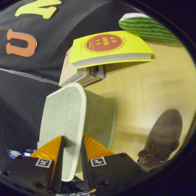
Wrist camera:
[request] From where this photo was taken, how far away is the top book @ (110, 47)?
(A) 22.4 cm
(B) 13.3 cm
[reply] (A)
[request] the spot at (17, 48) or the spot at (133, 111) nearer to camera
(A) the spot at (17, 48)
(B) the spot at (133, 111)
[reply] (B)
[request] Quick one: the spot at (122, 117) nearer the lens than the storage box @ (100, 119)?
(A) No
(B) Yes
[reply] (A)
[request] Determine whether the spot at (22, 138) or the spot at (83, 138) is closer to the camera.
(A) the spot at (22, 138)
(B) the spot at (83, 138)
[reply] (B)
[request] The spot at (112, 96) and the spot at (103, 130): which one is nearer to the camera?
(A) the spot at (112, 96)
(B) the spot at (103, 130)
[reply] (B)
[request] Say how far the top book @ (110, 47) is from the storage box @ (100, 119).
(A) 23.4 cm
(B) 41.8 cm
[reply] (A)
